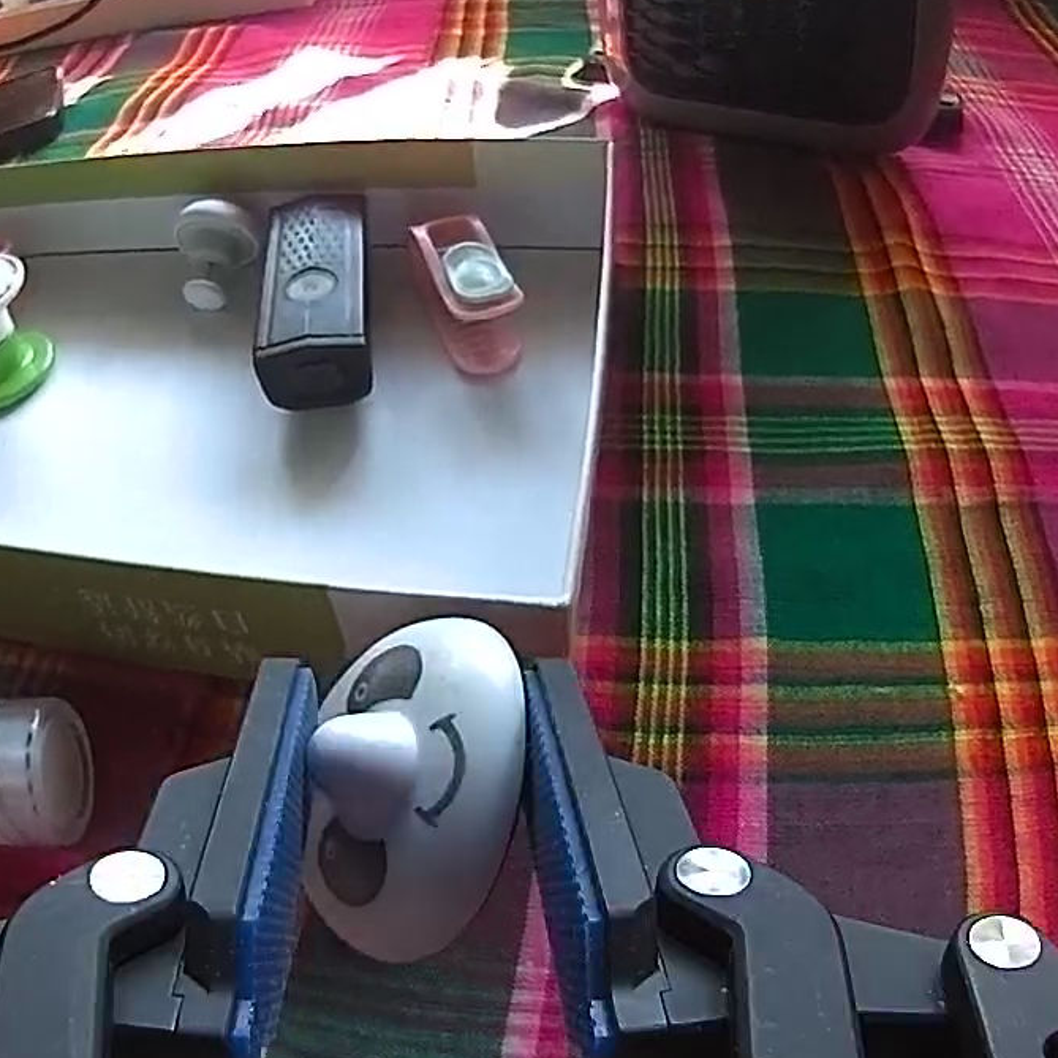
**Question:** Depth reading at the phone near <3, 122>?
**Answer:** 0.374m

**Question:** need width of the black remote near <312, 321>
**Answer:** 0.026m

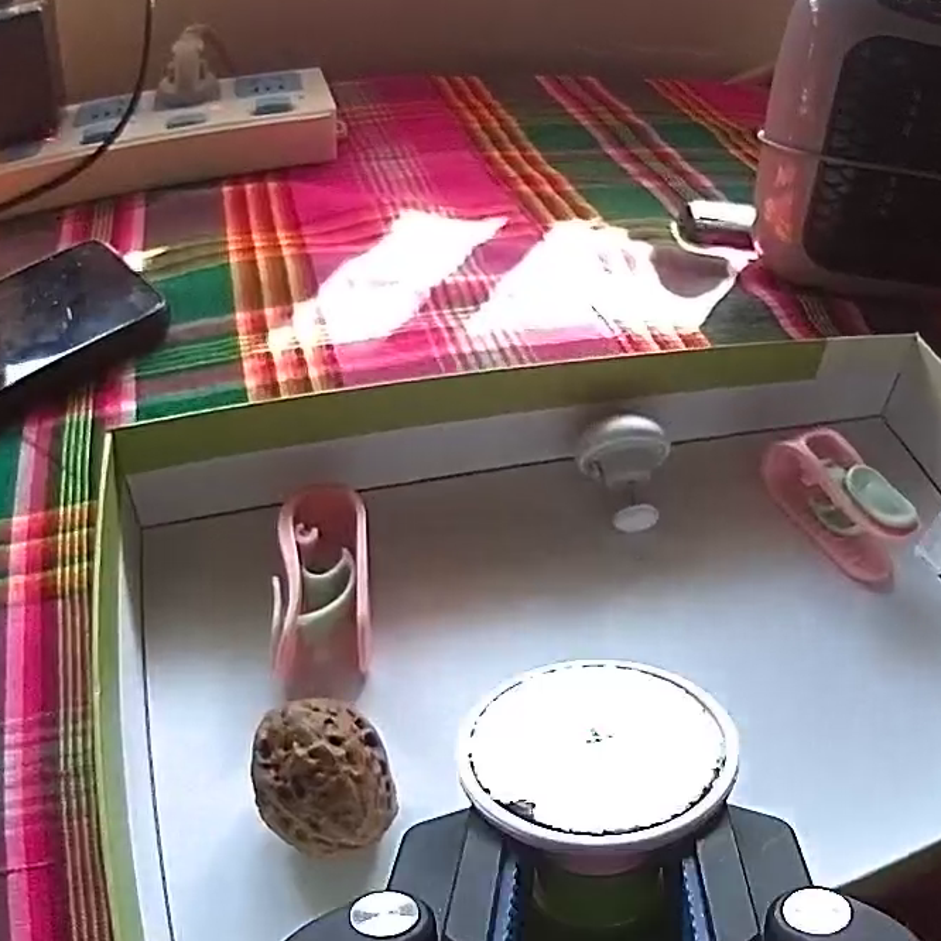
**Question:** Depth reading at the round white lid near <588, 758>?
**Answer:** 0.098m

